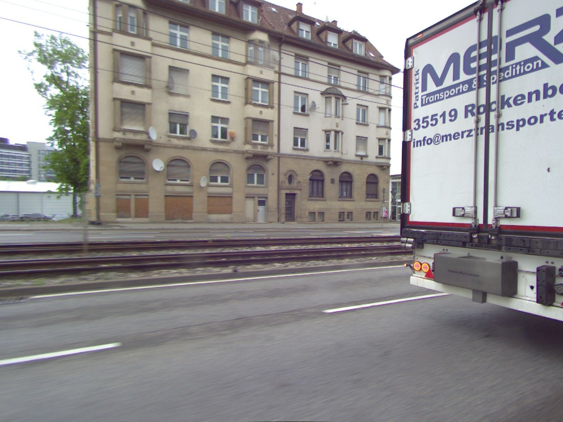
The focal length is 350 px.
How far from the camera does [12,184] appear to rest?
68477mm

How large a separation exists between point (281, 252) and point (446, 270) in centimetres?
763

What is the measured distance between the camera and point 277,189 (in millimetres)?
31462

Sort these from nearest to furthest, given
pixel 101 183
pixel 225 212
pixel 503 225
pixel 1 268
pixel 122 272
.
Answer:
pixel 503 225 < pixel 122 272 < pixel 1 268 < pixel 101 183 < pixel 225 212

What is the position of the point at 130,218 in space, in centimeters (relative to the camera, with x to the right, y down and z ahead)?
(-1093, 56, 2555)

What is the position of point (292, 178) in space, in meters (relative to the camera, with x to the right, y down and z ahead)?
(1.08, -2.90, 32.21)

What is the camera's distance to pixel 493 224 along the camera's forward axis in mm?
3214

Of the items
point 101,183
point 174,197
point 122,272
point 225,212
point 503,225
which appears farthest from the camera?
point 225,212

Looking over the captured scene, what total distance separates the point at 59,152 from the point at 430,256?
1677 inches

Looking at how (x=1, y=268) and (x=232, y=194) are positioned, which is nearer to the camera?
(x=1, y=268)

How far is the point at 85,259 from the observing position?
8675mm

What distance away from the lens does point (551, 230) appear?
2.80 m

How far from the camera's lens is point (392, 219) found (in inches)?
169

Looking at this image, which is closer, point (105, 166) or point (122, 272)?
point (122, 272)

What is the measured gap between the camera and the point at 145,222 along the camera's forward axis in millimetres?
24529

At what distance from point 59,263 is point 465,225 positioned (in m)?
8.68

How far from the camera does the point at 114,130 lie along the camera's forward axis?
24328 mm

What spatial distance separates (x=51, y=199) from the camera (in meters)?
68.5

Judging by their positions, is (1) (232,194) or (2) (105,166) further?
(1) (232,194)

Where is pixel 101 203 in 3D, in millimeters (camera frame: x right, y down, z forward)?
(-12619, -528, 24743)

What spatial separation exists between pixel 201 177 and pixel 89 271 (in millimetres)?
20582

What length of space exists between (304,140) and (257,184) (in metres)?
6.50

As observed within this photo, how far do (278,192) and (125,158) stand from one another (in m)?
12.8
